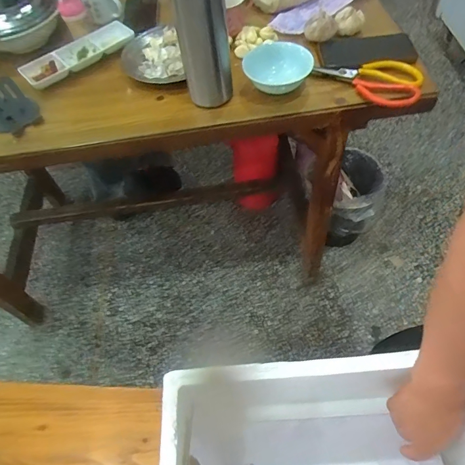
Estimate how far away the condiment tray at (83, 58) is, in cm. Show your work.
Endpoints: (26, 81), (130, 28)
Actual size: about 22.2 cm
Apparent size = sqrt((130 - 26)^2 + (81 - 28)^2) = 117 px
Focal length: about 390 px
Distance = focal length * actual size / apparent size = 390 * 22.2 / 117 = 74.0 cm
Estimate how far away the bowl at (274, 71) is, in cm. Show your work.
Endpoints: (241, 66), (314, 66)
Actual size: about 12.4 cm
Apparent size = 314 - 241 = 73 px
Distance = focal length * actual size / apparent size = 390 * 12.4 / 73 = 66.2 cm
